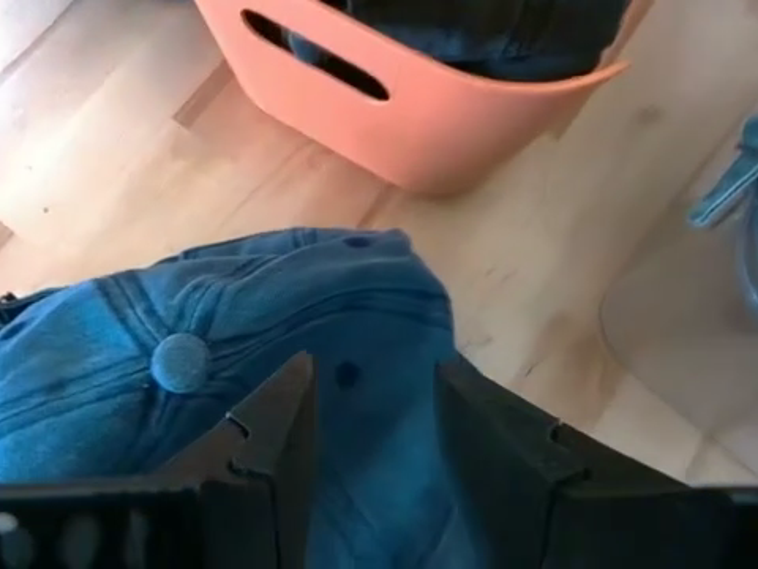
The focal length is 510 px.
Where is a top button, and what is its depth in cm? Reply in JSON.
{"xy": [179, 365], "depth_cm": 15.3}
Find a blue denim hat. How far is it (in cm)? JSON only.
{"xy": [119, 357], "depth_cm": 15.9}
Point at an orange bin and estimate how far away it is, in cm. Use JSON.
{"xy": [455, 119], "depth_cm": 17.4}
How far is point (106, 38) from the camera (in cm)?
28.9
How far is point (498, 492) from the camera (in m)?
0.08
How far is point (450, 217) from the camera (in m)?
0.27
